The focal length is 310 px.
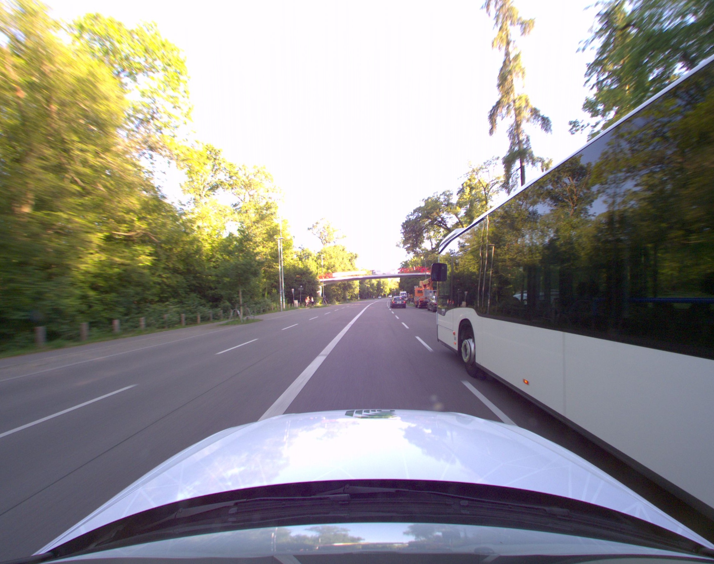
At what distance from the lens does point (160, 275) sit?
21825 mm

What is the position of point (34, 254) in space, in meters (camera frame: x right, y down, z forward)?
(-11.94, -0.99, 11.79)

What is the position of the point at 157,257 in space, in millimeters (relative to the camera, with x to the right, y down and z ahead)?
(-13506, -1612, 21338)

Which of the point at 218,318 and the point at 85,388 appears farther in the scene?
the point at 218,318

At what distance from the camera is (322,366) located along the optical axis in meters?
6.70

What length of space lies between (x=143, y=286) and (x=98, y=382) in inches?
535

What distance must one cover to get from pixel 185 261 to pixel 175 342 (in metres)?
16.6

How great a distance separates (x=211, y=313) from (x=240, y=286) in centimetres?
453

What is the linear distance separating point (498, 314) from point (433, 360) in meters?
3.08

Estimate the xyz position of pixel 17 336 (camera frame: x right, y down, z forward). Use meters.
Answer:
(-12.43, 2.00, 11.57)

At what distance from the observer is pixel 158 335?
1455 cm

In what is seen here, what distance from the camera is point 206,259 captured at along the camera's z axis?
1045 inches

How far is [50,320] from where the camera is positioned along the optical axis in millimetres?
12581

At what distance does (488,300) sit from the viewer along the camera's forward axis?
4.95 m

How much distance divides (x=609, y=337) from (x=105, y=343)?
612 inches

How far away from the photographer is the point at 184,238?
21.1m

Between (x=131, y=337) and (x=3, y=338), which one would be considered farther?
(x=131, y=337)

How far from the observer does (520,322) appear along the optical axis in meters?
3.65

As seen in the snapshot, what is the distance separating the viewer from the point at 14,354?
1021 cm

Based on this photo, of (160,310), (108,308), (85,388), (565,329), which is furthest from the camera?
(160,310)

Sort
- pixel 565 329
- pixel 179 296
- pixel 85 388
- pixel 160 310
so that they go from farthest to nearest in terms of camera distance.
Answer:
pixel 179 296 → pixel 160 310 → pixel 85 388 → pixel 565 329

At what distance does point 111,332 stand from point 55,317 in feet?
8.53

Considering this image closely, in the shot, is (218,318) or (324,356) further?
(218,318)
